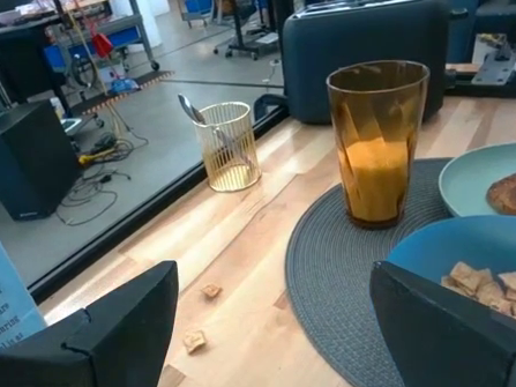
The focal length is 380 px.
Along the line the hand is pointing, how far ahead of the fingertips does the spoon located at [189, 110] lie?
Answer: Still 0.397 meters.
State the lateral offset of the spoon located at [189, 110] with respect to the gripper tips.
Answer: 0.077 meters left or so.
